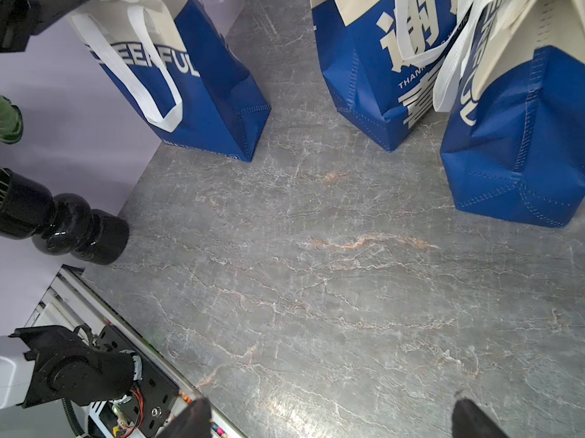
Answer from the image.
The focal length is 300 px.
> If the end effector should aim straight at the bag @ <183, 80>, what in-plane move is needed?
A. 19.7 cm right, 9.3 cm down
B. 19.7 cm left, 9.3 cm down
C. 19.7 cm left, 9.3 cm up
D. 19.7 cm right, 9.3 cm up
C
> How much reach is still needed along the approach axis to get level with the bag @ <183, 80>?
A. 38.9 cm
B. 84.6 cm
A
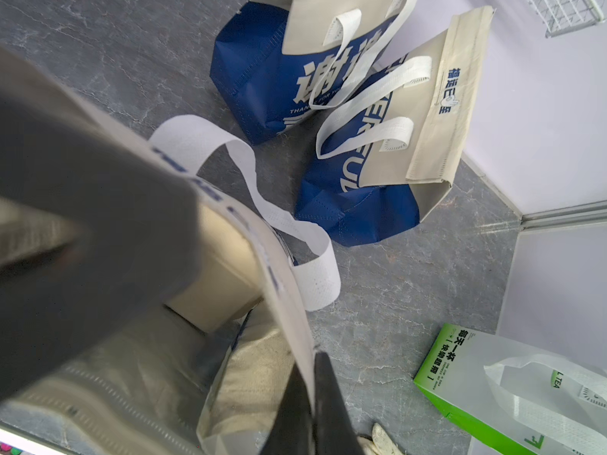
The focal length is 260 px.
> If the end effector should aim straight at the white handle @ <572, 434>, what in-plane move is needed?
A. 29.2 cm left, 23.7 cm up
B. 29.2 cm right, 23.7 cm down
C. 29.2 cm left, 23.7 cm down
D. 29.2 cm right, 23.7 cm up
B
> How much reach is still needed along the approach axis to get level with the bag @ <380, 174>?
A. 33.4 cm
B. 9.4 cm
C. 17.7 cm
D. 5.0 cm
C
